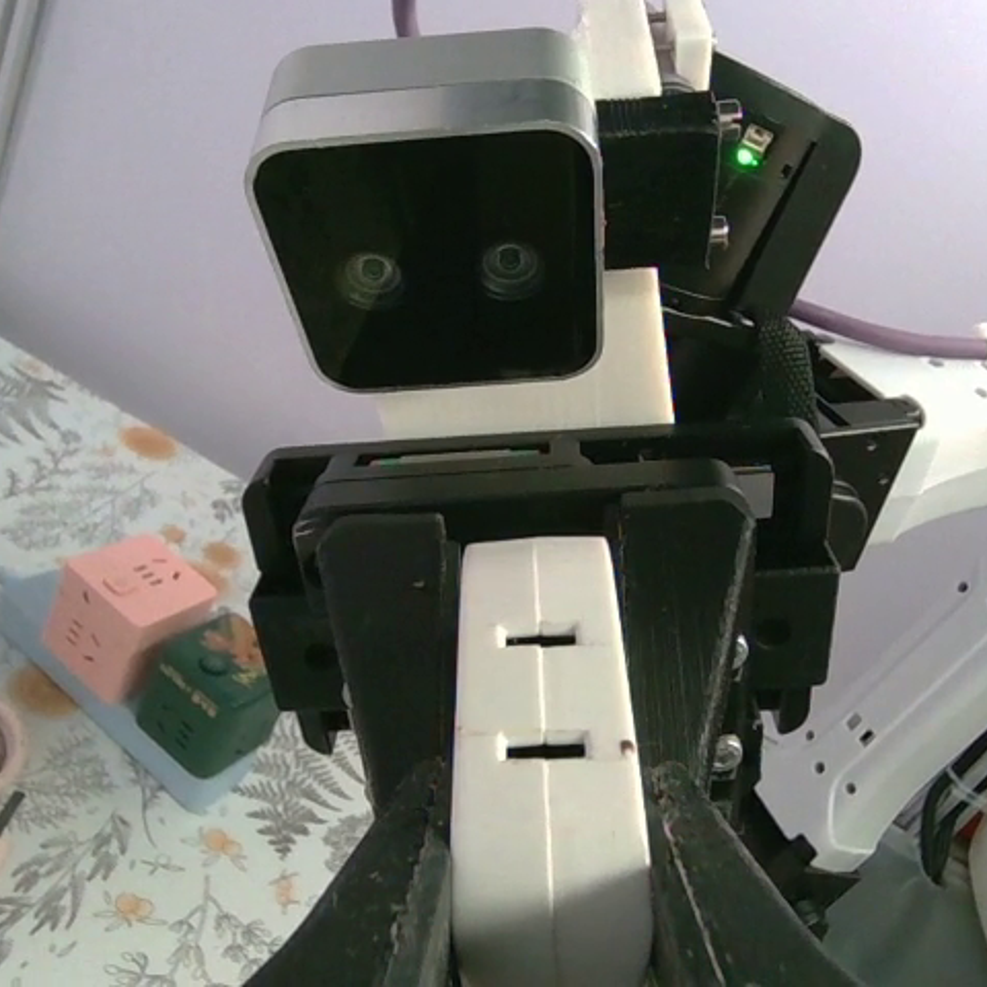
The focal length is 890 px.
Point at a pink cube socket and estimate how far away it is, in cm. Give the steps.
Pixel: (132, 595)
Edges: (64, 664), (174, 551)
Span in pixels = √((174 − 64)² + (664 − 551)²) = 158 px
Physical span ≈ 8.2 cm
Distance = focal length × physical span ÷ span in pixels = 890 × 8.2 ÷ 158 = 46.2 cm
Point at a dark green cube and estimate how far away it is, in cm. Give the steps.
Pixel: (204, 710)
Edges: (177, 636), (236, 759)
Span in pixels = √((236 − 177)² + (759 − 636)²) = 136 px
Physical span ≈ 7.1 cm
Distance = focal length × physical span ÷ span in pixels = 890 × 7.1 ÷ 136 = 46.5 cm
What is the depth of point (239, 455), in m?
0.820
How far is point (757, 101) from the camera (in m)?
0.186
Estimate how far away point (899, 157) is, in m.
0.642
